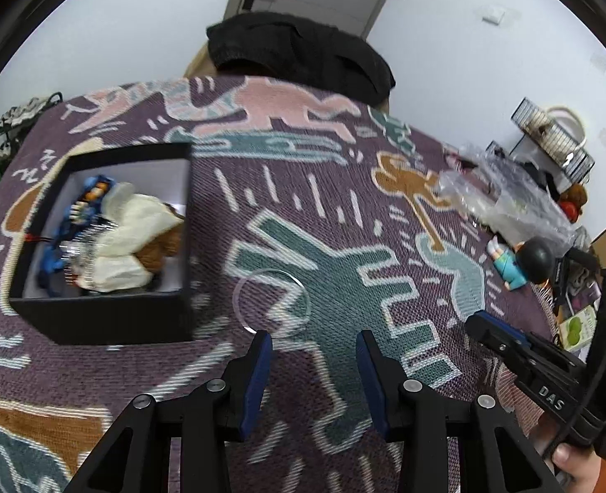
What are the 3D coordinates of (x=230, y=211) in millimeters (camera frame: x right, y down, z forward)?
(-60, -29, 204)

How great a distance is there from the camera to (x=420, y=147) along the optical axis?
0.441 metres

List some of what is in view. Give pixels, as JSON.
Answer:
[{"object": "hoop", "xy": [271, 302]}]

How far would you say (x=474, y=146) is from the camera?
0.360 metres

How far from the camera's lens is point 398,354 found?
166 mm

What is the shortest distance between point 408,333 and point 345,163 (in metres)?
0.211

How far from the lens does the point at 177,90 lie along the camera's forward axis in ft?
0.982

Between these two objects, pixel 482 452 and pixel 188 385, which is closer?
pixel 482 452

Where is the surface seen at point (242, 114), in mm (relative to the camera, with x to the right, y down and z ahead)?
(-85, -186, 319)

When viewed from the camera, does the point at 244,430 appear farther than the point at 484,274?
No

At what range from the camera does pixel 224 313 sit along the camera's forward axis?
150 millimetres

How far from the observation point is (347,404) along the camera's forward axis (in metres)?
0.134

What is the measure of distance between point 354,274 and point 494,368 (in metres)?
0.171

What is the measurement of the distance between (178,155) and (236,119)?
0.188 m

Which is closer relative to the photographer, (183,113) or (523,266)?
(523,266)

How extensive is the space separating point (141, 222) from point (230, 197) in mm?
96

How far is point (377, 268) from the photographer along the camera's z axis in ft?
0.696

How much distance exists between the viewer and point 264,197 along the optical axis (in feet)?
0.738
